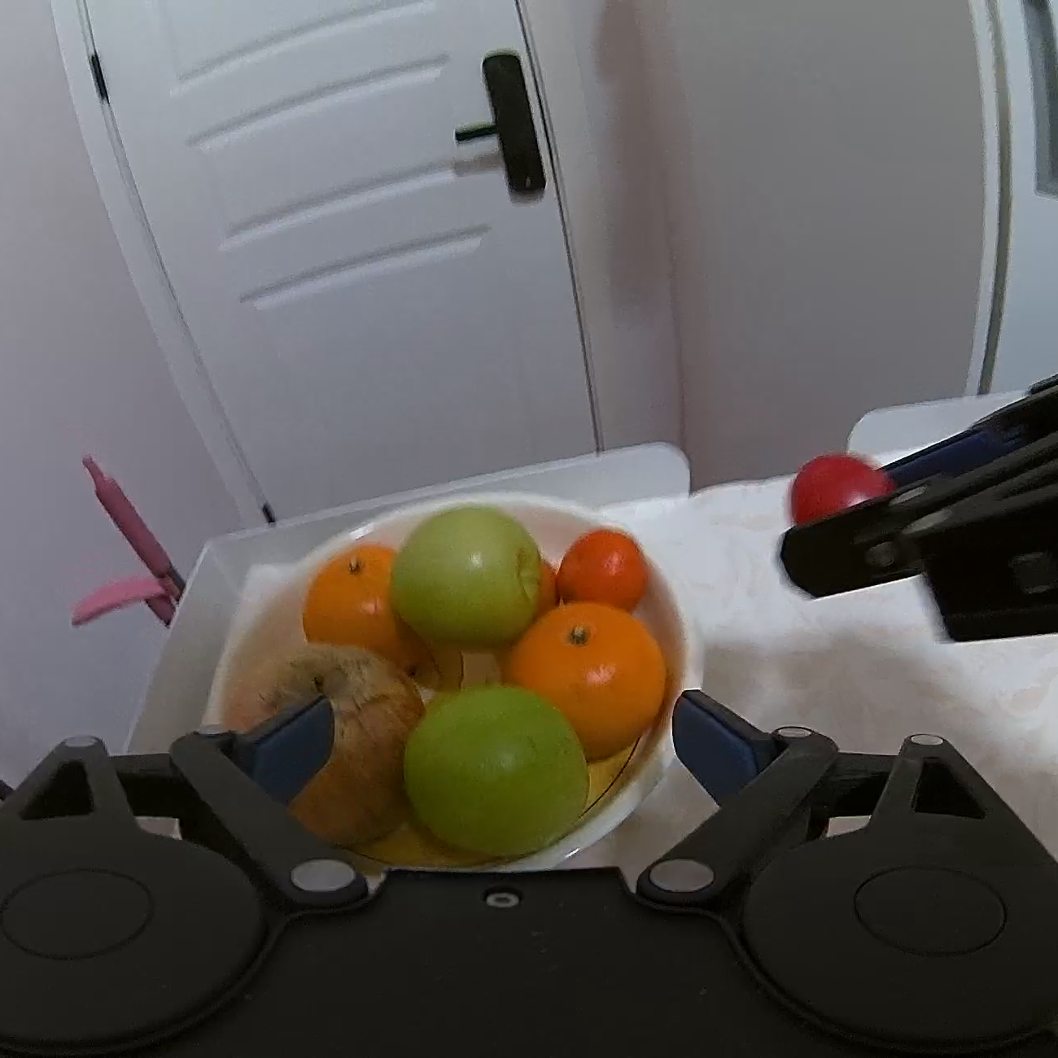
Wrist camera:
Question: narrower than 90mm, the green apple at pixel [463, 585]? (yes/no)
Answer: yes

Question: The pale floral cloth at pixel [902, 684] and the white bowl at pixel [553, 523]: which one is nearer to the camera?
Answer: the pale floral cloth

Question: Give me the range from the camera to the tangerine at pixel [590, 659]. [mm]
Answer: ~199mm

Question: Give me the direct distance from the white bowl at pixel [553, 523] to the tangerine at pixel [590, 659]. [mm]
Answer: ~105mm

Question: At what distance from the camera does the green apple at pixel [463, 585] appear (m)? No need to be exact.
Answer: ~0.20m

